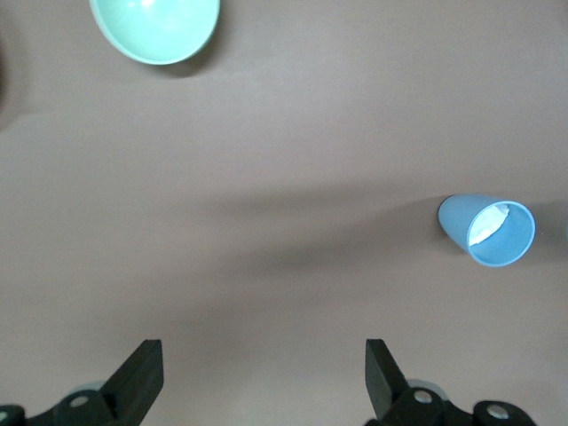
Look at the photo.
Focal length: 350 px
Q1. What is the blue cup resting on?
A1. A plain greyish surface

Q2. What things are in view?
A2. A blue cup, a mint-green bowl and two black gripper fingers are in view on or above a plain surface.

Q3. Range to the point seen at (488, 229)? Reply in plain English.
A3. 45.9 centimeters.

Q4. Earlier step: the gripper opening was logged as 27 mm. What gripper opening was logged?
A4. The logged gripper opening was 27 mm.

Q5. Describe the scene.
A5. A plain greyish surface is seen from above, with a blue cup on the right and part of a mint-green bowl at the top. Two black gripper fingers reach in from the bottom corners. Soft shadows fall across the surface.

